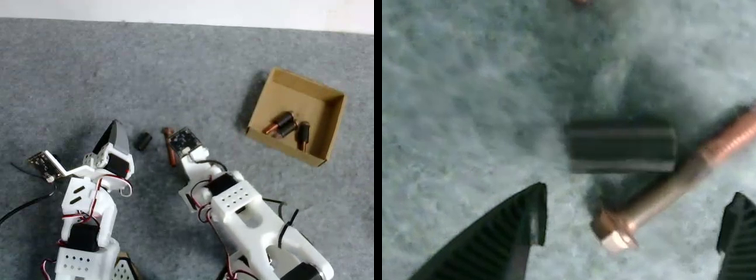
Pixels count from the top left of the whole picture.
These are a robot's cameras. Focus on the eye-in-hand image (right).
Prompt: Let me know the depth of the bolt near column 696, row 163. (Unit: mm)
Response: Around 127 millimeters.

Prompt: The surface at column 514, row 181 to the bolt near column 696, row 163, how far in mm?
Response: ~62 millimeters

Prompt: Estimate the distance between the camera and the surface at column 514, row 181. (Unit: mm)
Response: Its depth is about 135 millimeters.

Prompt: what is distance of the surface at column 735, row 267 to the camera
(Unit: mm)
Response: I'd estimate 90 millimeters.

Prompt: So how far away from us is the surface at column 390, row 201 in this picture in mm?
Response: The depth is 137 millimeters.

